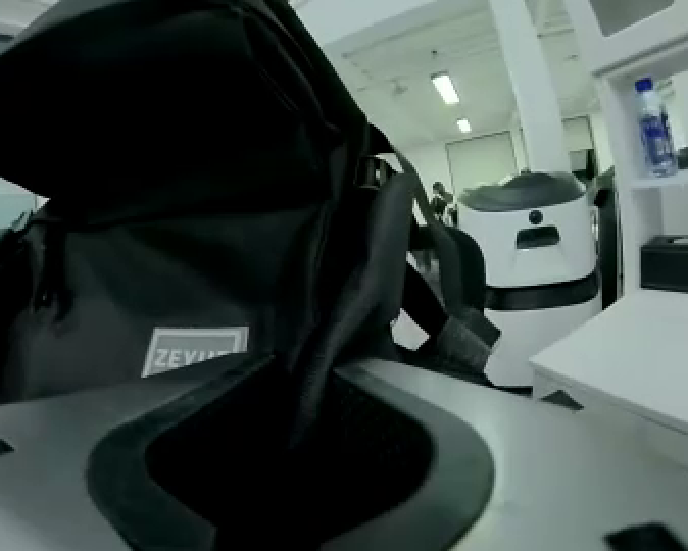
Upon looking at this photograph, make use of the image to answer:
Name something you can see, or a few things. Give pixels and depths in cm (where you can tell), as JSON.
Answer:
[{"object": "bag", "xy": [168, 203], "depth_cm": 14.1}, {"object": "white machine", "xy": [533, 231], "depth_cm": 113.1}, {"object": "white label", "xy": [197, 349]}]

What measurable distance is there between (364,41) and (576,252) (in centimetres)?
239.9

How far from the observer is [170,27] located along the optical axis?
0.09 m

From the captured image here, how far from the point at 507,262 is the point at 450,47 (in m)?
2.90

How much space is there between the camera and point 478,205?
1238mm

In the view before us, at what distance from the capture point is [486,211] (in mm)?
1201

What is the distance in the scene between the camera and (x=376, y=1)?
1.81 m

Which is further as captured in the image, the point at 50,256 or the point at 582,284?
the point at 582,284

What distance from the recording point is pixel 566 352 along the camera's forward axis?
1.688 ft

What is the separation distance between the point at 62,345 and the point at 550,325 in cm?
142.5

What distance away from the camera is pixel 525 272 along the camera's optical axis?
3.857 feet

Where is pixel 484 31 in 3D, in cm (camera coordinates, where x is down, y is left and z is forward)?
(-246.7, -160.7, 252.3)

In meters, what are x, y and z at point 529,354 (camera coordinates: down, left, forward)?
(0.348, -0.765, 1.234)

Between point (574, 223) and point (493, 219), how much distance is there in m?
0.32

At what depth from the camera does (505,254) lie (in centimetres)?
120.0

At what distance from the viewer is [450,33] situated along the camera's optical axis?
2.51 metres
